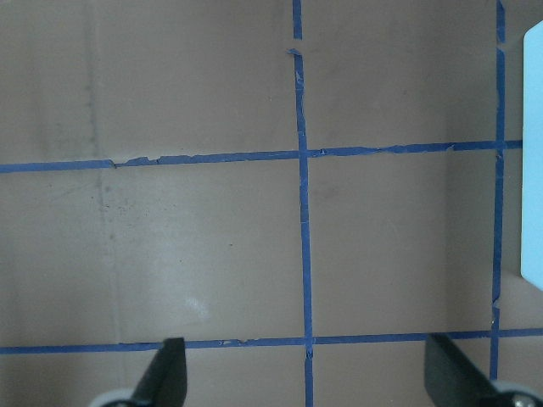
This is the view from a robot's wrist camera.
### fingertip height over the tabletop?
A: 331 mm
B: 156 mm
A

